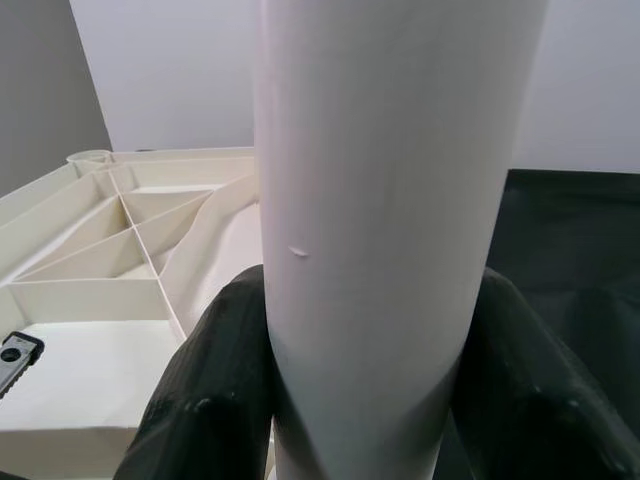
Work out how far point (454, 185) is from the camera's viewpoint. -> Its depth is about 2.0 inches.
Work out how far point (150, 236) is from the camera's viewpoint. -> Its depth is about 13.5 inches.
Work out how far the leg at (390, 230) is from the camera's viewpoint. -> Its depth is about 2.0 inches.
